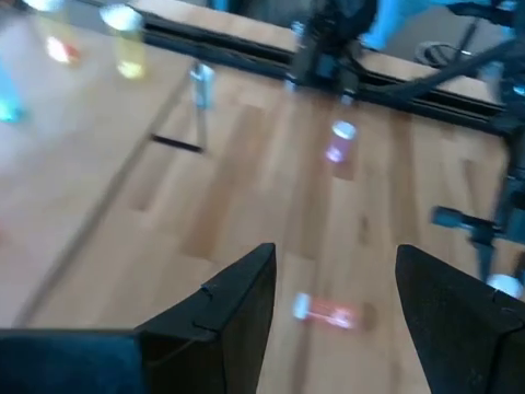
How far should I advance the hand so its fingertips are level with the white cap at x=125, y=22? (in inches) Roughly 10 in.
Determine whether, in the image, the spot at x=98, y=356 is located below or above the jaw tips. Below.
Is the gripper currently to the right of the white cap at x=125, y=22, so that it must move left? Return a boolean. True
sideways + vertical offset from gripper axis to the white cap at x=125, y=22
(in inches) Left: 7 in / up: 4 in.
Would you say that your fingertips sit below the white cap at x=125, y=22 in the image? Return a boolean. True.
